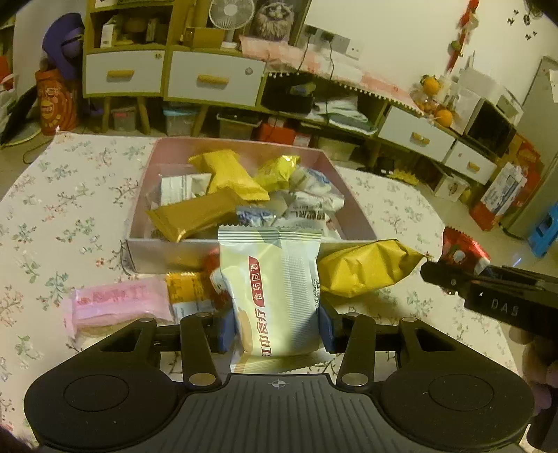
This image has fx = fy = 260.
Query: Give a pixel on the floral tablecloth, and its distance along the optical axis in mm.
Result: 63,216, 235 mm
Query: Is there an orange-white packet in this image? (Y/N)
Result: Y
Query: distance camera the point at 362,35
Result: 945 mm
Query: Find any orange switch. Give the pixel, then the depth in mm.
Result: No orange switch in this image
